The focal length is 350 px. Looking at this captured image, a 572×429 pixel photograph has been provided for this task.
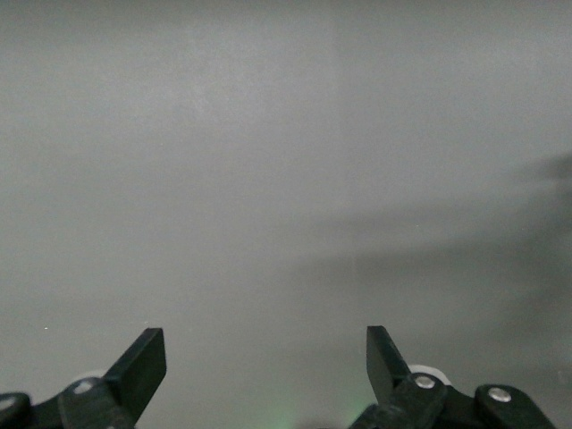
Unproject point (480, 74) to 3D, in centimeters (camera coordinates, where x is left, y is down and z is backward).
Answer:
(-28.4, -21.3, -50.9)

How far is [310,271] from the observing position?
586mm

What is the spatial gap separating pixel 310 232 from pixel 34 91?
19.00 inches

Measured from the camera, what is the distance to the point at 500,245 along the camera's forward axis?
0.569 m

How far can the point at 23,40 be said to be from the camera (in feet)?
1.683

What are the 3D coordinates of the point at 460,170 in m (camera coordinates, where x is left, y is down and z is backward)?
(-0.270, -0.076, -0.542)

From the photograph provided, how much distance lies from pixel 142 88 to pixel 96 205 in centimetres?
20.5

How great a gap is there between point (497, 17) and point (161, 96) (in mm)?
505

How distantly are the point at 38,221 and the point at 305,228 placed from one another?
17.62 inches

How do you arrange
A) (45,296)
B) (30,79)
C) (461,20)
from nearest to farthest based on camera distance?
1. (461,20)
2. (30,79)
3. (45,296)

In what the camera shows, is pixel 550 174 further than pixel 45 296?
No

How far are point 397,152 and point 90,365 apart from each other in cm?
66.6

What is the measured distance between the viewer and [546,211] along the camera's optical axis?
55.4 centimetres

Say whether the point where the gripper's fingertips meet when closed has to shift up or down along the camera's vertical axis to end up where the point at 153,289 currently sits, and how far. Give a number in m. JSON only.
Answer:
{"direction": "down", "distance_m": 0.061}

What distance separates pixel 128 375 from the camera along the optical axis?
0.118 m

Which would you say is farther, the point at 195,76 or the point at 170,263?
the point at 170,263

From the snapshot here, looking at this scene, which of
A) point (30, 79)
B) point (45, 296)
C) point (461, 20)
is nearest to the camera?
point (461, 20)

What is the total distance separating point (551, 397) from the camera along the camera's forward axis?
0.632 m

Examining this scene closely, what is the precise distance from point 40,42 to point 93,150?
0.169 m

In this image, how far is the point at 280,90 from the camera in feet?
1.710

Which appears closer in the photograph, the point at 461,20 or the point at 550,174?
the point at 461,20

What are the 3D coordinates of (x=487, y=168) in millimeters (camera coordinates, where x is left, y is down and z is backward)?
(-312, -78, -540)

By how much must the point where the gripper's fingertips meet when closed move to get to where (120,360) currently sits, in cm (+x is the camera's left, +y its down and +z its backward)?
(5.0, -1.1, 4.1)

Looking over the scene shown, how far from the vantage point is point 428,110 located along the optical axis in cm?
52.3

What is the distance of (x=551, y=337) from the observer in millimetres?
605

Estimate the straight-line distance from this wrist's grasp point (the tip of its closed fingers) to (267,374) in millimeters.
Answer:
522

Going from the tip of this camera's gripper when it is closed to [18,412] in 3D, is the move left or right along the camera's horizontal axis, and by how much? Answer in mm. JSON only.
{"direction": "left", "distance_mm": 65}
